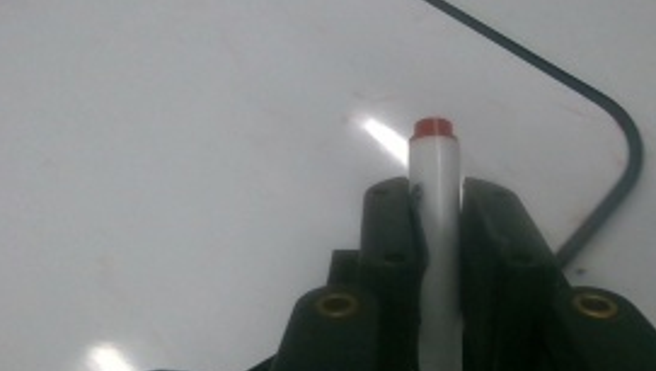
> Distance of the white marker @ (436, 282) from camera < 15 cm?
Yes.
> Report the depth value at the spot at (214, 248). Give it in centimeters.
The estimated depth of the spot at (214, 248) from the camera is 13.2 cm.
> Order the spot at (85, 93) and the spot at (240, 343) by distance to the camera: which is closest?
In the comparison between the spot at (85, 93) and the spot at (240, 343), the closer to the camera is the spot at (240, 343).
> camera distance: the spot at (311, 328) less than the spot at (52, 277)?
Yes.
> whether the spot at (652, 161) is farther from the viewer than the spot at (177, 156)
No.
